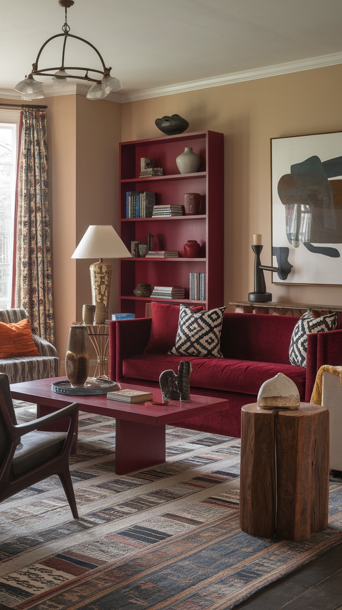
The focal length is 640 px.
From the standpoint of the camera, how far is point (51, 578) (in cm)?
229

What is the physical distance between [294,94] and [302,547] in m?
4.40

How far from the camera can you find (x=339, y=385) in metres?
3.45

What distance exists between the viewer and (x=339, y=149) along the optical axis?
5539 mm

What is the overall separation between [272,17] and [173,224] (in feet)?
8.38

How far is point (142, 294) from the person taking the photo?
22.4ft

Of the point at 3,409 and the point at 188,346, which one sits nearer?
the point at 3,409

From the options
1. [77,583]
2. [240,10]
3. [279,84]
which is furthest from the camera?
[279,84]

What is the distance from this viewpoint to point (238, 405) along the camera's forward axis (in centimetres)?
429

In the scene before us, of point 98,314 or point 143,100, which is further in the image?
point 143,100

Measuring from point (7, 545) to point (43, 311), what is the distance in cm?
424

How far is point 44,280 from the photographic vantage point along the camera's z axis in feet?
22.0

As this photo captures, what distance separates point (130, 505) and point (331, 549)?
97 cm

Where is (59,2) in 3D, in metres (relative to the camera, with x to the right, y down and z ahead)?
(-0.76, -2.06, 4.38)

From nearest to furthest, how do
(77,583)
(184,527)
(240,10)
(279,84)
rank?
(77,583), (184,527), (240,10), (279,84)

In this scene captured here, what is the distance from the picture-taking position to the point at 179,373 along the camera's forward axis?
3.68 m

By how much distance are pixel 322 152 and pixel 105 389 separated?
10.3 feet

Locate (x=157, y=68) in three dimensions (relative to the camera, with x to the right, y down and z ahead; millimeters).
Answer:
(-124, -2204, 6004)

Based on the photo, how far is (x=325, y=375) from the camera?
3.51 m

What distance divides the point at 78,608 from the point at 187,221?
16.3 feet

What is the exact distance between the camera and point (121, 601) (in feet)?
6.94

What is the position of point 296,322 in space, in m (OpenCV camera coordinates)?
(0.91, 0.13, 4.68)

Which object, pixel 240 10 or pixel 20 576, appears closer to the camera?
pixel 20 576
